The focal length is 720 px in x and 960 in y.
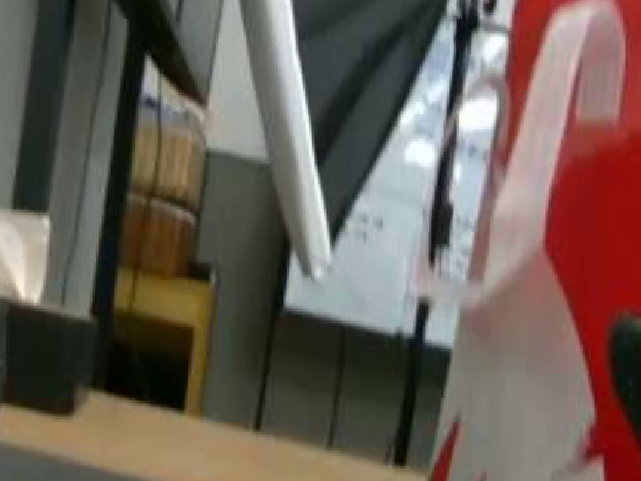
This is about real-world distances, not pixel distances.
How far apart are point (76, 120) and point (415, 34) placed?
1.732 feet

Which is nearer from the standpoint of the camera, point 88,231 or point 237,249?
point 88,231

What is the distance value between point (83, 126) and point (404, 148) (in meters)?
1.491

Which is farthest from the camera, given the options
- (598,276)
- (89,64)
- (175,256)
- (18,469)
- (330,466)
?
(175,256)

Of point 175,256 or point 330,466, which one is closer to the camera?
point 330,466

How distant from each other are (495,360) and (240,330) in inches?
96.12

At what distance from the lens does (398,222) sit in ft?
8.040

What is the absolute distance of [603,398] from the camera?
1.064ft

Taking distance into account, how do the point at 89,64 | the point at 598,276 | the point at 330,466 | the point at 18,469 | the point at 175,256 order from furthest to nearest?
the point at 175,256, the point at 89,64, the point at 330,466, the point at 18,469, the point at 598,276

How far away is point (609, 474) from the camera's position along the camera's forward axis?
316mm

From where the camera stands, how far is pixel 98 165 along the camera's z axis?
1.298 m

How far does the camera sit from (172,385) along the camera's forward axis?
98.87 inches

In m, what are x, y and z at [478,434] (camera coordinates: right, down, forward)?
(0.091, 0.086, 0.430)

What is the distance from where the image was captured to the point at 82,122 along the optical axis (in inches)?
44.53

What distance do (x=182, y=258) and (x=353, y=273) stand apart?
0.621 metres

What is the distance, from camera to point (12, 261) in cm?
70.6

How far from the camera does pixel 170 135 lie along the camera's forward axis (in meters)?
2.483

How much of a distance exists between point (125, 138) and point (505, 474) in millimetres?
1164

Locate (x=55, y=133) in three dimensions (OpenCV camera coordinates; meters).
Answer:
(-0.370, -0.111, 0.975)

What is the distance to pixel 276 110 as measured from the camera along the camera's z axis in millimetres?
994

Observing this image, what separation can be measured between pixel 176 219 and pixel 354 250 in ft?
2.060

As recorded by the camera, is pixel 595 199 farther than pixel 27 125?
No

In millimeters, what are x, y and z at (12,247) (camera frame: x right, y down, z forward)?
(-314, 6, 704)
